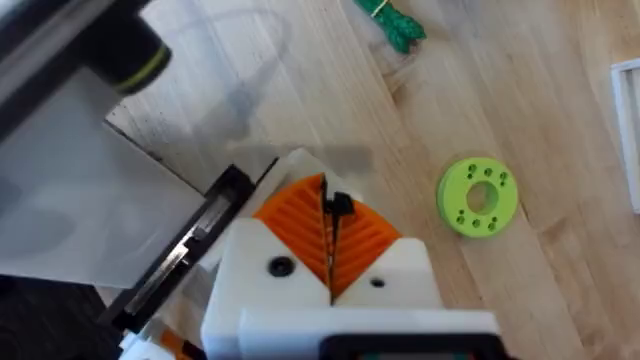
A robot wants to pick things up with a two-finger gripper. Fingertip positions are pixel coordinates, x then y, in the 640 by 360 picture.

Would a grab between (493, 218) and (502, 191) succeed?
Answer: No

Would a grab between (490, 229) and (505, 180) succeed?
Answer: No

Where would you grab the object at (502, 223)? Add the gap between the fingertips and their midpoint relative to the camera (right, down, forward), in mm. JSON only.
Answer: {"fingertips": [[474, 145], [474, 200]], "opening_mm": 62, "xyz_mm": [168, -2, 411]}

